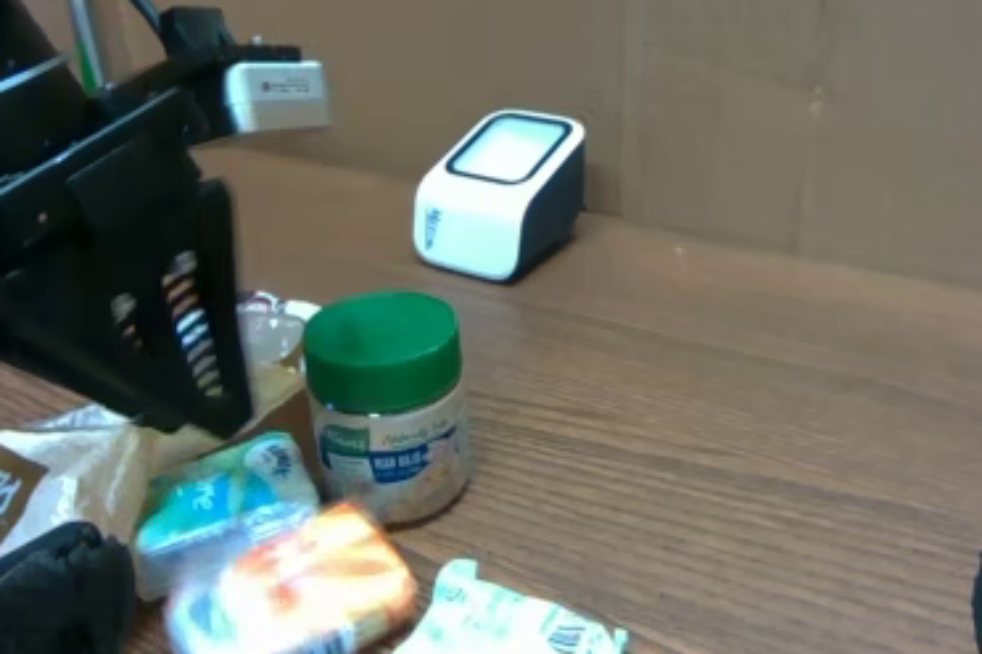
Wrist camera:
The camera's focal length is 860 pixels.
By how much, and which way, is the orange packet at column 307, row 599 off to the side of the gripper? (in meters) Best guess: 0.093 meters left.
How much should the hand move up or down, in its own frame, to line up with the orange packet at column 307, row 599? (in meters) Move 0.165 meters down.
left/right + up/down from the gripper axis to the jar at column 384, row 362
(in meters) It's 0.074 meters left and 0.108 meters down.
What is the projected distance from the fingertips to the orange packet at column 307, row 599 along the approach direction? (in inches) About 6.0 inches along the axis.
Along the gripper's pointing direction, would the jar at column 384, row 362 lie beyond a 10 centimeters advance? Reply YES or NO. YES.
